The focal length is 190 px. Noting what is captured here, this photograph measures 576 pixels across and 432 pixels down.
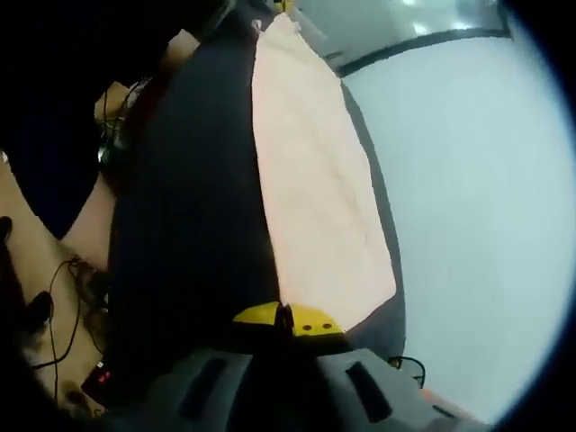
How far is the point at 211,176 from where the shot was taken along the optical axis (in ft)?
0.31

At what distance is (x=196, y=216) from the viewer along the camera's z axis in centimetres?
8.4

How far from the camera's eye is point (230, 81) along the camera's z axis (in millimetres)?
121

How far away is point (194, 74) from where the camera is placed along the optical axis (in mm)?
94

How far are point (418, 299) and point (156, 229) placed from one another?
685 mm

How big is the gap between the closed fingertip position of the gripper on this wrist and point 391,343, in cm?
37.0

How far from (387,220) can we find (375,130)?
18.76 inches

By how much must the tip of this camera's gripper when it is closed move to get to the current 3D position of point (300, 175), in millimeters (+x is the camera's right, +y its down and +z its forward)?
(-1, -91, 36)

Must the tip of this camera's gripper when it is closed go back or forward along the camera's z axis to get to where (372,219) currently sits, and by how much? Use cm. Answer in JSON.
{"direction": "forward", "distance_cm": 18.0}

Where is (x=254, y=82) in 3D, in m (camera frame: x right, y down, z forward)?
(-0.032, -0.125, 0.144)

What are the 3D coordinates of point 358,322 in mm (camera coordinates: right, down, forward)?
(86, 130, 194)

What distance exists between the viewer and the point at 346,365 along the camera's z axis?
0.05 m

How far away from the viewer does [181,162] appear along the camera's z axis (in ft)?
0.27

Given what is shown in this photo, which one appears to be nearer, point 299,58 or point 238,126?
point 238,126

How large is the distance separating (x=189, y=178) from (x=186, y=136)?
0.083 ft

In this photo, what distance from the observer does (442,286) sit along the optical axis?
16.71 inches

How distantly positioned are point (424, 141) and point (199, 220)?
800 millimetres

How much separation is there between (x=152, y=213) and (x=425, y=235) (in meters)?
0.69

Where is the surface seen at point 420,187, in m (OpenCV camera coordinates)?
(0.474, -0.101, 0.553)

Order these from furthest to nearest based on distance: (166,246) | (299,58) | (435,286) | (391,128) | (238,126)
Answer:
(391,128), (435,286), (299,58), (238,126), (166,246)

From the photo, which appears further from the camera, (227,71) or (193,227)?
(227,71)

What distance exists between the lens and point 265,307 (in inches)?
4.02

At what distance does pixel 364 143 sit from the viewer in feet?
1.70

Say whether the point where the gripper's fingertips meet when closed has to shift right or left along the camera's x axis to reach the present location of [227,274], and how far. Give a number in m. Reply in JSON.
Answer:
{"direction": "left", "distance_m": 0.043}

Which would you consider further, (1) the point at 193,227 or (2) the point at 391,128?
(2) the point at 391,128

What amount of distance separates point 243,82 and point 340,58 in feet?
3.42

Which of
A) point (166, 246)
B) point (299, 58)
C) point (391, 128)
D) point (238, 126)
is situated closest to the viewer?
point (166, 246)
